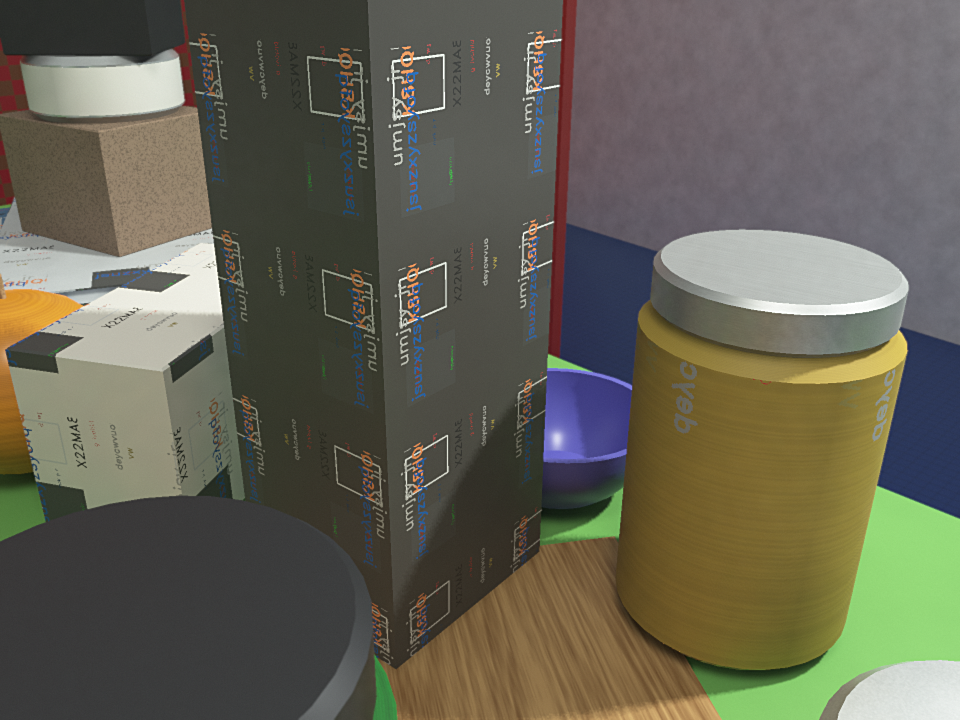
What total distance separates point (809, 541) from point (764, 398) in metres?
0.05

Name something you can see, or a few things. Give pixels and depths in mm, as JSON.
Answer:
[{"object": "can", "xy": [103, 87], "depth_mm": 487}]

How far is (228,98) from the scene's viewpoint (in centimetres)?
24.2

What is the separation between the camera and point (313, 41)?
0.704 feet

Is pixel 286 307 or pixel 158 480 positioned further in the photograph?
pixel 158 480

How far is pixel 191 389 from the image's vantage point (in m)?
0.32

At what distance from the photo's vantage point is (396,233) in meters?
0.23

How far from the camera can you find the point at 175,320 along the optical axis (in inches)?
13.39

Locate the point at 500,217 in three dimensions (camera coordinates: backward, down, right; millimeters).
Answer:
(-261, -41, 6)

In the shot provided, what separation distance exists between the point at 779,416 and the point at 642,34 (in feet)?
10.40

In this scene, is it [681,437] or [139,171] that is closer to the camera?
[681,437]

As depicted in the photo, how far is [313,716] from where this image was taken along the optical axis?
95 millimetres

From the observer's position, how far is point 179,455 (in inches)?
12.50

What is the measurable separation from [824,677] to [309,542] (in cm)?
21.9

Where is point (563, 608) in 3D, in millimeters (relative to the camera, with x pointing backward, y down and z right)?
(-309, 85, 29)

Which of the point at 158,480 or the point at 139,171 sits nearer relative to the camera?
the point at 158,480

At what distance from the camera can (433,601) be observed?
28.8cm

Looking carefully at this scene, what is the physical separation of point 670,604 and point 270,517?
18.3 cm
